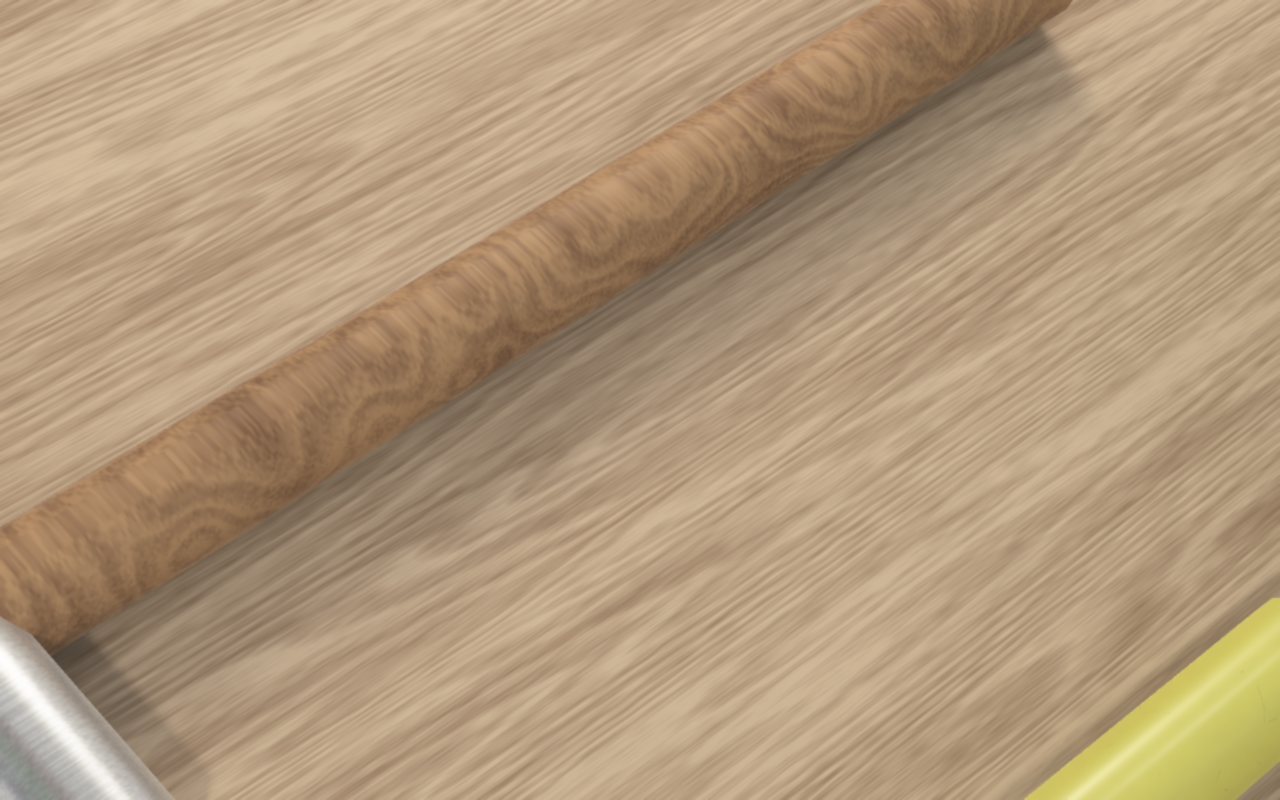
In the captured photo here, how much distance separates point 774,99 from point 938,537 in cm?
10.5

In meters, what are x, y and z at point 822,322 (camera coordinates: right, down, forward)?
(0.040, -0.017, 0.526)

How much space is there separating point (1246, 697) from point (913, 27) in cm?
17.9

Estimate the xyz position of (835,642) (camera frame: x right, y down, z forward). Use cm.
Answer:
(3.9, 4.8, 47.7)

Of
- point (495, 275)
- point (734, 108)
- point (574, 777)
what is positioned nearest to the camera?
point (574, 777)

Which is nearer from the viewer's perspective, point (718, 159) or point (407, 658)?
point (407, 658)

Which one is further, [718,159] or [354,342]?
[718,159]

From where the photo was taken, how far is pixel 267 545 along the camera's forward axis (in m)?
0.47

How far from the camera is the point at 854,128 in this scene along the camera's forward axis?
541mm

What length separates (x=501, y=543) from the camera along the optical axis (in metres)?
0.48

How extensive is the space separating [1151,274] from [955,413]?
0.219 feet

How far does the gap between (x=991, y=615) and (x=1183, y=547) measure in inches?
1.88

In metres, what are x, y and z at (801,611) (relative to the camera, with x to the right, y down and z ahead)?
(0.032, 0.042, 0.480)

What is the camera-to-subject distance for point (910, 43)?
21.59 inches

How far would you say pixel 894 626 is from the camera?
1.578ft

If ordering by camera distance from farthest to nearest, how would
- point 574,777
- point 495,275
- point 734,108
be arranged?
point 734,108 > point 495,275 > point 574,777

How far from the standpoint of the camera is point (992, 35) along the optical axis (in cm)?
56.4

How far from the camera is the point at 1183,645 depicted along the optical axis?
0.49m

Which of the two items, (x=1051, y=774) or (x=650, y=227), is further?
(x=650, y=227)

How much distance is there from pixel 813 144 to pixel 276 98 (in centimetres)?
12.1

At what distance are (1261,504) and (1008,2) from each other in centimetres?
13.5

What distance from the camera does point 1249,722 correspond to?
45.0cm

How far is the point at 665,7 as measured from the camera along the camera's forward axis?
0.58 m
